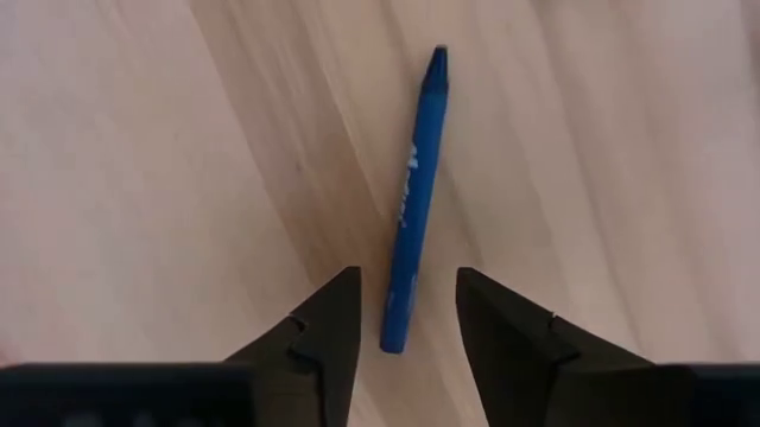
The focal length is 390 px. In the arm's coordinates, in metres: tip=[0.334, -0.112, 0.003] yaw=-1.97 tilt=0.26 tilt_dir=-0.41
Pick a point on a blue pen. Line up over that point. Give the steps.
Blue pen: at (434, 94)
Spot straight below the gripper: (413, 278)
Error right in the picture ≈ 0.005 m
Error up in the picture ≈ 0.051 m
Picture right, in the arm's axes = (cos(yaw), sin(yaw)) = (cos(-1.97), sin(-1.97)) = (-0.389, -0.921)
Picture up, in the arm's axes = (-sin(yaw), cos(yaw)) = (0.921, -0.389)
Move = error right * picture right + error up * picture up = 0.005 * (-0.389, -0.921) + 0.051 * (0.921, -0.389) = (0.045, -0.024) m
Target = tip + move = (0.334, -0.112) + (0.045, -0.024) = (0.379, -0.136) m
Distance to move = sqrt(0.045^2 + (-0.024)^2) = 0.051 m
Lined up before moving (within 0.02 m)? 0.051 >= 0.02, so no
